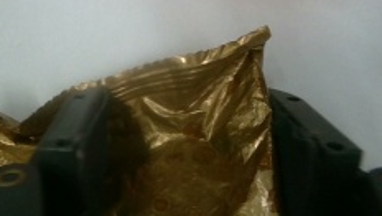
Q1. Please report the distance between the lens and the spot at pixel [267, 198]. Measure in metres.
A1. 0.073

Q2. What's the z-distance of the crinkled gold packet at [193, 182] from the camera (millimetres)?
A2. 74

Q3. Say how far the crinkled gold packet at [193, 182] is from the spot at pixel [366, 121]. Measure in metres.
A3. 0.068

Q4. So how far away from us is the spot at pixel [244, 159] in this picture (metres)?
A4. 0.075

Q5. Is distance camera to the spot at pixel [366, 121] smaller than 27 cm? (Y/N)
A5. Y

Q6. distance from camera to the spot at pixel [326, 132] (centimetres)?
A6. 7.5

